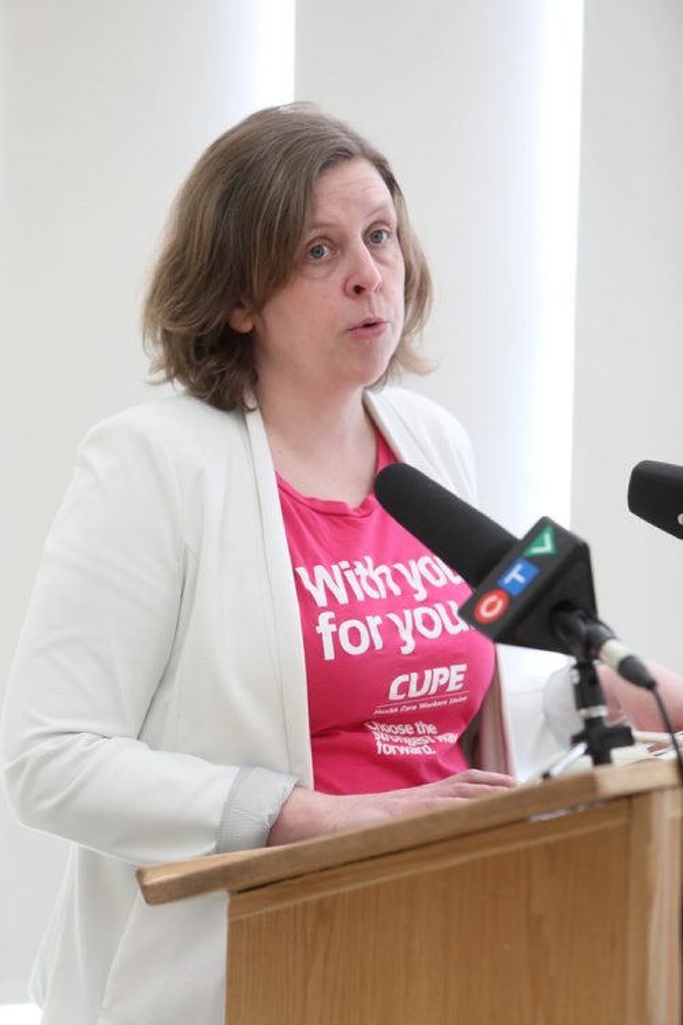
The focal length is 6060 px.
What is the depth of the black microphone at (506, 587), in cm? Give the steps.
Opposite edges: (380, 471), (654, 688)
Physical size parallel to the image plane ≈ 25.4 cm
Size in the image = √((654 − 380)² + (688 − 471)²) = 350 px
Distance = focal length × physical size / size in the image = 6060 × 25.4 / 350 = 439.8 cm
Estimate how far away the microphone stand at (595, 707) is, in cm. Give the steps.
Opposite edges: (576, 661), (625, 747)
Physical size parallel to the image plane ≈ 7.2 cm
Size in the image = √((625 − 576)² + (747 − 661)²) = 99 px
Distance = focal length × physical size / size in the image = 6060 × 7.2 / 99 = 440.7 cm
